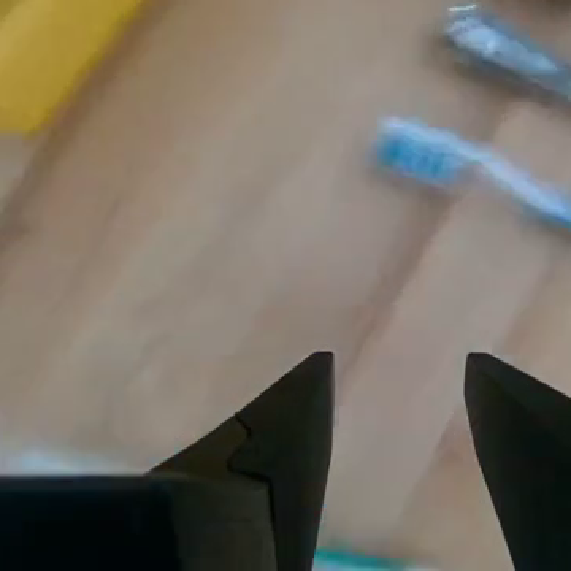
Operator: you're the gripper. is the pale toothbrush seen at (541,206) less than 2 in from your fingertips? Yes or no?
Robot: No
